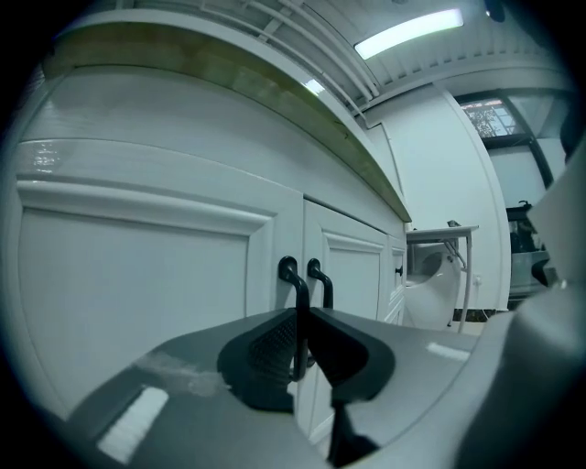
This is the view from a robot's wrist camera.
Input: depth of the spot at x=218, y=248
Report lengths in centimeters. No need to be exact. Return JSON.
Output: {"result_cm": 10}
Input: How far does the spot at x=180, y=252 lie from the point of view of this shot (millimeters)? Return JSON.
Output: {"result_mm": 85}
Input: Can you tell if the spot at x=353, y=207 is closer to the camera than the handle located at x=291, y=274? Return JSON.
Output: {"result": false}
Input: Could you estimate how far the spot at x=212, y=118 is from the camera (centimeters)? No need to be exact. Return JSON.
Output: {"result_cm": 8}
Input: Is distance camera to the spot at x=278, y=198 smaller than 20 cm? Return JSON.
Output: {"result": true}
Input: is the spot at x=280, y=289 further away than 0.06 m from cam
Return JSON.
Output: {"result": true}
